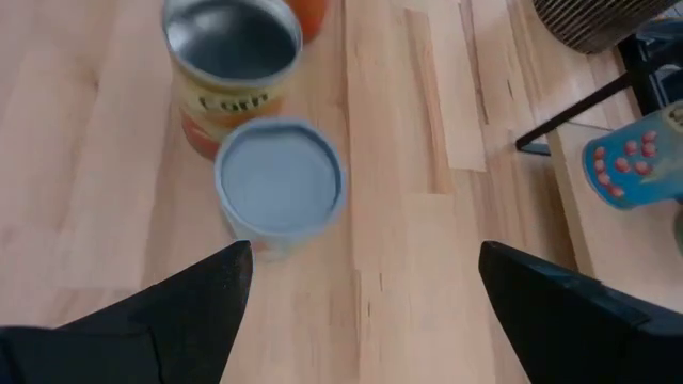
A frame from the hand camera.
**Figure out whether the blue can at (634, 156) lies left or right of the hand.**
right

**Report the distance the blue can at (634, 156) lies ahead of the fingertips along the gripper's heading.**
roughly 15.8 centimeters

